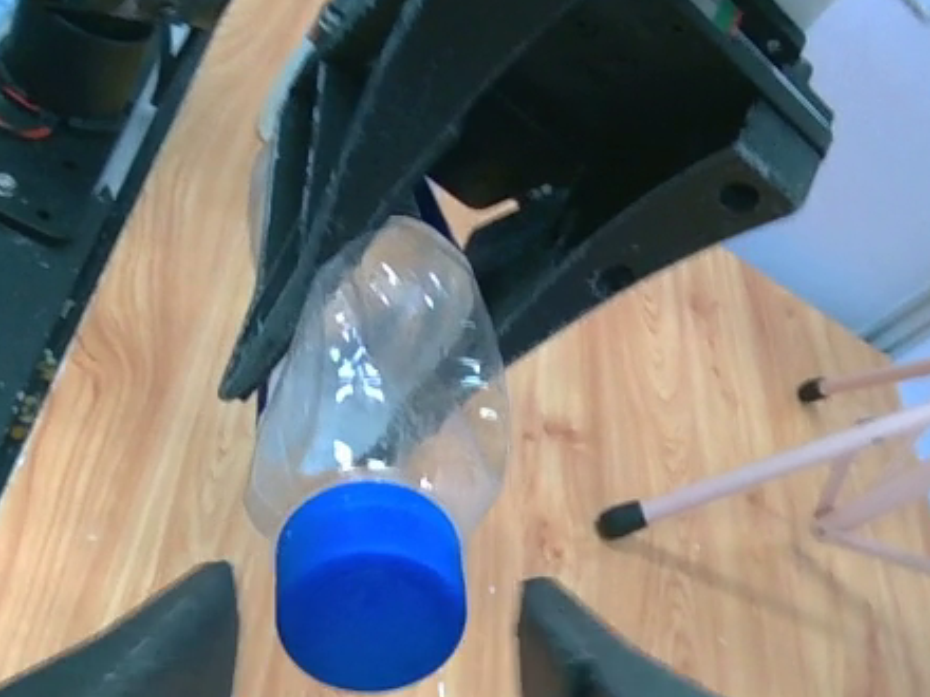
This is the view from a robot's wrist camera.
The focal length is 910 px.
> If the gripper's fingertips can go 4 cm, is the bottle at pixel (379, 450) close enough to reach in a straight line? (Y/N)
Y
> Compared with the blue cap at pixel (373, 609), is the bottle down or up in the picture?
up
